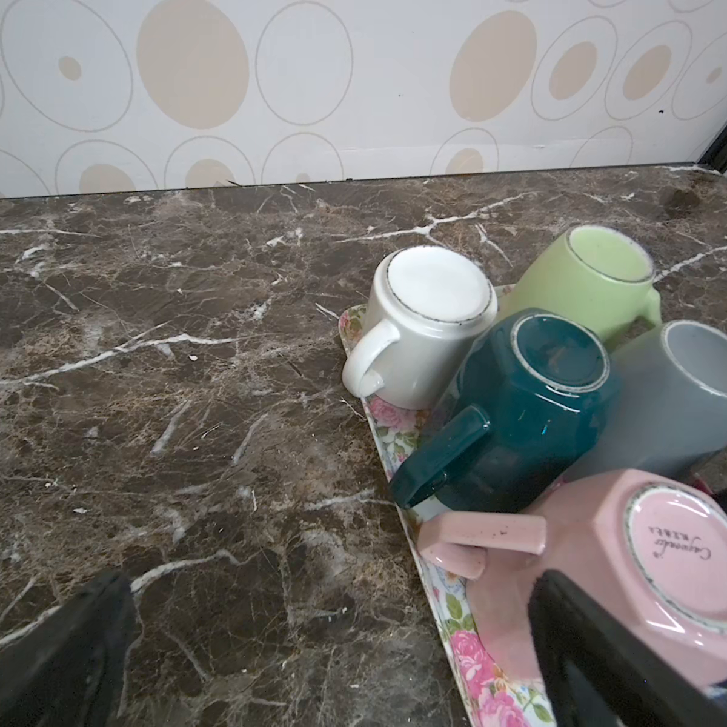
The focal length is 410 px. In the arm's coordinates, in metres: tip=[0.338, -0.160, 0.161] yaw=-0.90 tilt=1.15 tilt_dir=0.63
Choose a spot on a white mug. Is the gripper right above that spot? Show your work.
White mug: at (434, 296)
Where the gripper would land: (297, 666)
Offset right in the picture ≈ 0.074 m
Offset up in the picture ≈ 0.174 m
Picture right, in the arm's axes = (cos(yaw), sin(yaw)) = (cos(-0.90), sin(-0.90)) = (0.622, -0.783)
Picture up, in the arm's axes = (-sin(yaw), cos(yaw)) = (0.783, 0.622)
Move = offset right × picture right + offset up × picture up = 0.074 × (0.622, -0.783) + 0.174 × (0.783, 0.622) = (0.182, 0.050) m
Target = tip + move = (0.338, -0.160) + (0.182, 0.050) = (0.520, -0.110) m
Length of the move = √(0.182² + 0.050²) = 0.189 m
Lined up (within 0.02 m)? 0.189 ≥ 0.02, so no
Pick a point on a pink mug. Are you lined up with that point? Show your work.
Pink mug: at (644, 541)
Where the gripper would land: (297, 666)
Offset right in the picture ≈ 0.122 m
Offset up in the picture ≈ 0.026 m
Picture right, in the arm's axes = (cos(yaw), sin(yaw)) = (cos(-0.90), sin(-0.90)) = (0.622, -0.783)
Picture up, in the arm's axes = (-sin(yaw), cos(yaw)) = (0.783, 0.622)
Move = offset right × picture right + offset up × picture up = 0.122 × (0.622, -0.783) + 0.026 × (0.783, 0.622) = (0.096, -0.079) m
Target = tip + move = (0.338, -0.160) + (0.096, -0.079) = (0.434, -0.239) m
Length of the move = √(0.096² + (-0.079)²) = 0.124 m
Lined up (within 0.02 m)? 0.124 ≥ 0.02, so no
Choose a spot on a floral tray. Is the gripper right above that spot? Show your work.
Floral tray: at (502, 703)
Where the gripper would land: (297, 666)
Offset right in the picture ≈ 0.106 m
Offset up in the picture ≈ -0.015 m
Picture right, in the arm's axes = (cos(yaw), sin(yaw)) = (cos(-0.90), sin(-0.90)) = (0.622, -0.783)
Picture up, in the arm's axes = (-sin(yaw), cos(yaw)) = (0.783, 0.622)
Move = offset right × picture right + offset up × picture up = 0.106 × (0.622, -0.783) + (-0.015) × (0.783, 0.622) = (0.054, -0.092) m
Target = tip + move = (0.338, -0.160) + (0.054, -0.092) = (0.392, -0.252) m
Length of the move = √(0.054² + (-0.092)²) = 0.107 m
Lined up (within 0.02 m)? 0.107 ≥ 0.02, so no
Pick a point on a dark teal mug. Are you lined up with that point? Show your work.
Dark teal mug: at (518, 415)
Where the gripper would land: (297, 666)
Offset right in the picture ≈ 0.095 m
Offset up in the picture ≈ 0.083 m
Picture right, in the arm's axes = (cos(yaw), sin(yaw)) = (cos(-0.90), sin(-0.90)) = (0.622, -0.783)
Picture up, in the arm's axes = (-sin(yaw), cos(yaw)) = (0.783, 0.622)
Move = offset right × picture right + offset up × picture up = 0.095 × (0.622, -0.783) + 0.083 × (0.783, 0.622) = (0.124, -0.023) m
Target = tip + move = (0.338, -0.160) + (0.124, -0.023) = (0.462, -0.183) m
Length of the move = √(0.124² + (-0.023)²) = 0.126 m
Lined up (within 0.02 m)? 0.126 ≥ 0.02, so no
